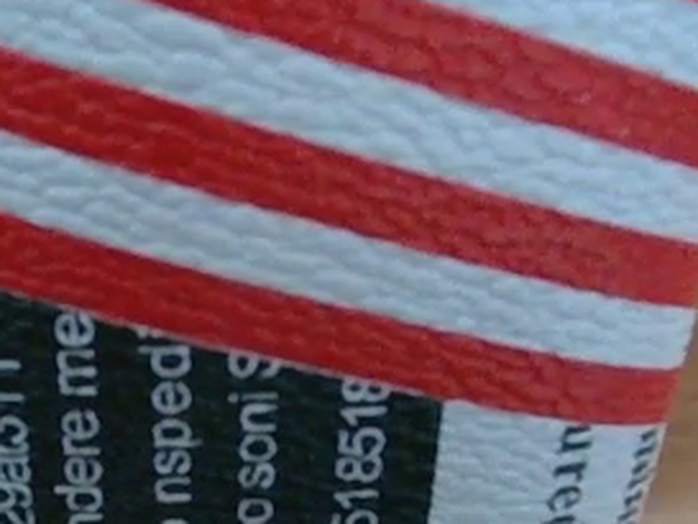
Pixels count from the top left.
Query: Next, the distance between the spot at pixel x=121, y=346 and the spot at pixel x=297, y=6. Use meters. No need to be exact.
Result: About 0.02 m.
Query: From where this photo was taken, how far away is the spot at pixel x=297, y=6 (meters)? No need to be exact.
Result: About 0.05 m.
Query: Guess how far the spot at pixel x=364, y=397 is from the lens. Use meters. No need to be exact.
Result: About 0.06 m.
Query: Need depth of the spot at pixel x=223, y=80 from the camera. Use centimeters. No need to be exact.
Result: About 5 cm.
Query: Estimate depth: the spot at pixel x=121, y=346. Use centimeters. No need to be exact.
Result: About 5 cm.
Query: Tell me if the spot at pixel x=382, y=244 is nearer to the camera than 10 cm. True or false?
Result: True.
